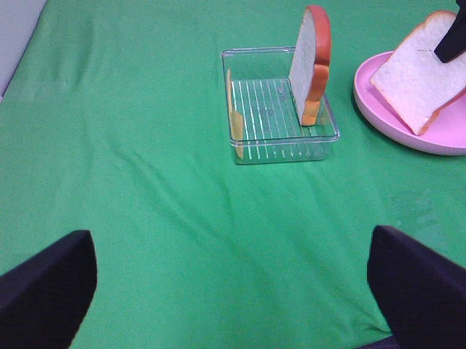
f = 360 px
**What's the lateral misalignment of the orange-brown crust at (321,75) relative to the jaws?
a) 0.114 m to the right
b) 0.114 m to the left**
a)

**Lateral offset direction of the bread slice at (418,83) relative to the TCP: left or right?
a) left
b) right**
b)

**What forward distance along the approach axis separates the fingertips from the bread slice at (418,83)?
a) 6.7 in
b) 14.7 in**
b)

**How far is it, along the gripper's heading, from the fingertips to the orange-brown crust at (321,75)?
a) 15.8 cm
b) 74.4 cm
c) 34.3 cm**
c)

